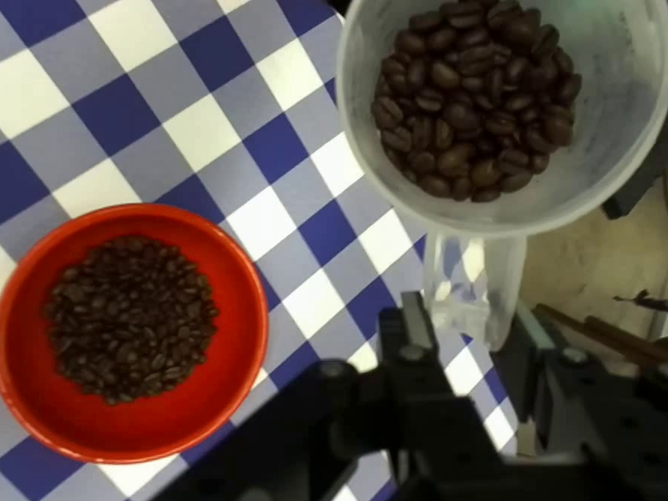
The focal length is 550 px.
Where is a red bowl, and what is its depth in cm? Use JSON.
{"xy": [141, 431], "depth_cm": 36.5}
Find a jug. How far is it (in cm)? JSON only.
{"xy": [617, 40], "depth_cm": 14.9}
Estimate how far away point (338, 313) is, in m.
0.46
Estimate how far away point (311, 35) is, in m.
0.44
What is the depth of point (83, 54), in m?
0.36
